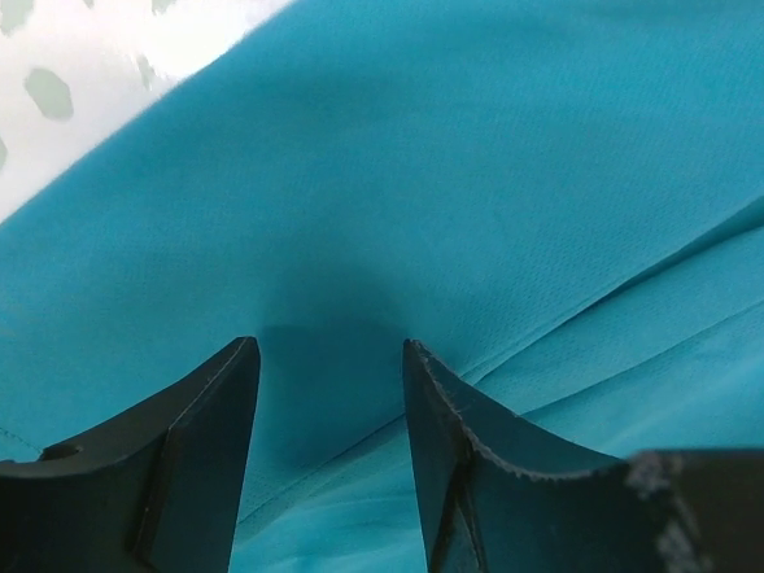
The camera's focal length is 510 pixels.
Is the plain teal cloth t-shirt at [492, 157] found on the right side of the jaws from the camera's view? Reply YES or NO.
YES
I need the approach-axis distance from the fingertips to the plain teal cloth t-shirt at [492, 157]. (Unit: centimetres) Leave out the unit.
4
